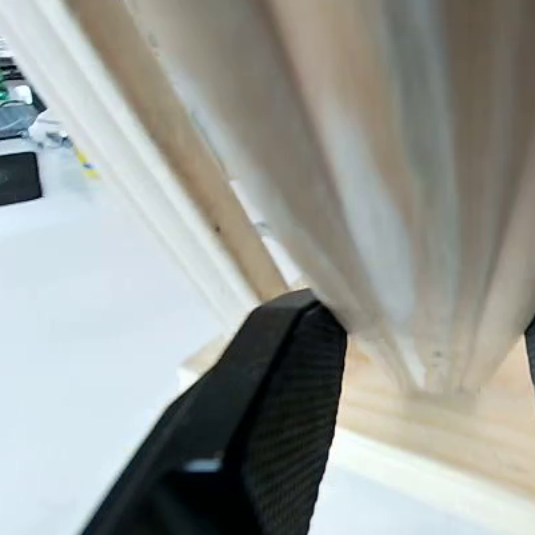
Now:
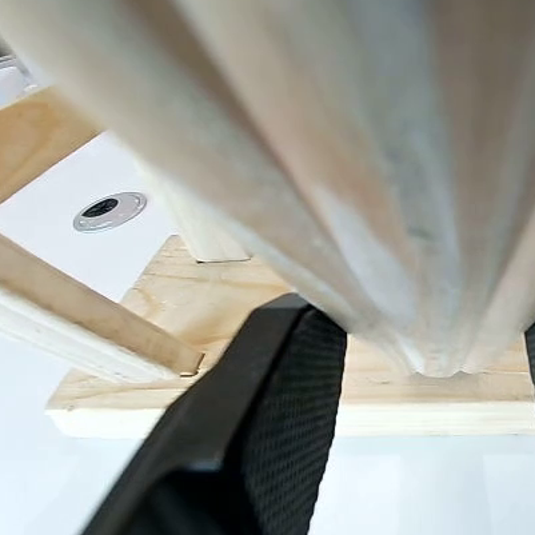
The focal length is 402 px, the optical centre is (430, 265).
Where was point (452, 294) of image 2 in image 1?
moved
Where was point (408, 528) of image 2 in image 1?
out of view
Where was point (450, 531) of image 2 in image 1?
out of view
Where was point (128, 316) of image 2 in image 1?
hidden
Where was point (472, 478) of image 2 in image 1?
out of view
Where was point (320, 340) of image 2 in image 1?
on the gripper
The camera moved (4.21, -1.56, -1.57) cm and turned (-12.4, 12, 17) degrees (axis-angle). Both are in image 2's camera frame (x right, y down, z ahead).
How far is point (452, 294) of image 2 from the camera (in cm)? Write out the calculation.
Match in image 1: it moved, so can't triangulate
Depth by eye ≈ 6.8 cm
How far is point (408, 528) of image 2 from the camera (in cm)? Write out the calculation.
Match in image 1: out of view, so can't triangulate
Depth by eye ≈ 16.5 cm
